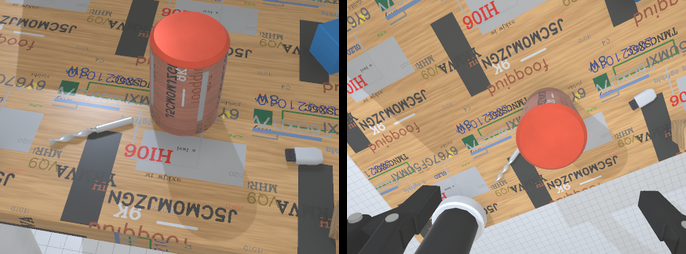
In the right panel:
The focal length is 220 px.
Which way, up or down in its own camera frame, should the end effector shift to point directly at the plug? Reply in plain English.
Answer:
Pointing the TCP at the plug means moving it in the image up.
Give me the side offset to the plug, measured from the fingertips. Reply in plain English.
Answer:
The side offset from the fingertips to the plug works out to 14.3 cm right.
Along the tool's pointing axis, how far past the tip is the plug? Reply in plain English.
Answer:
The forward offset of the plug from the gripper's fingertips along the gripper's pointing direction is 21.2 cm.
